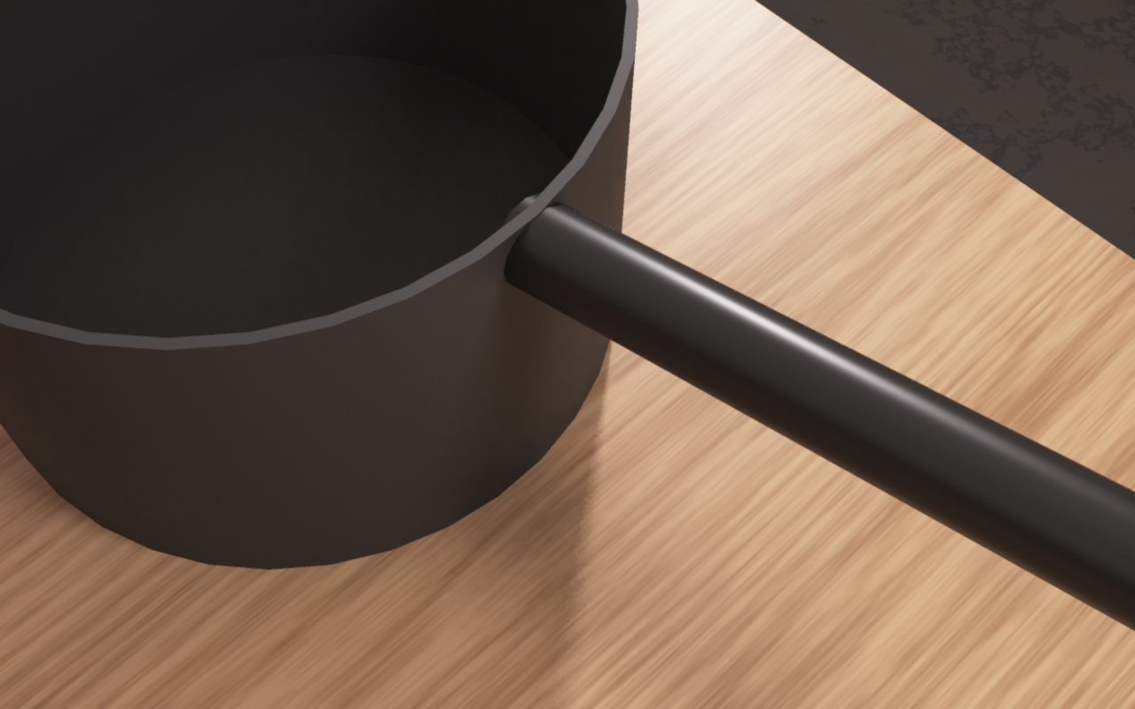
Checking: how far is pixel (x=292, y=49) from pixel (x=150, y=78)? I need it in m.
about 0.048 m

ok so pixel (x=518, y=428) and pixel (x=292, y=49), which one is further away from the camera in this shot
pixel (x=292, y=49)

Along the optical axis, what's the offset from pixel (x=418, y=374) to pixel (x=478, y=236)? I need it in m.
about 0.122 m

Please report how much more distance separates the camera from pixel (x=571, y=136) than from pixel (x=782, y=694). I need it in m.
about 0.084 m

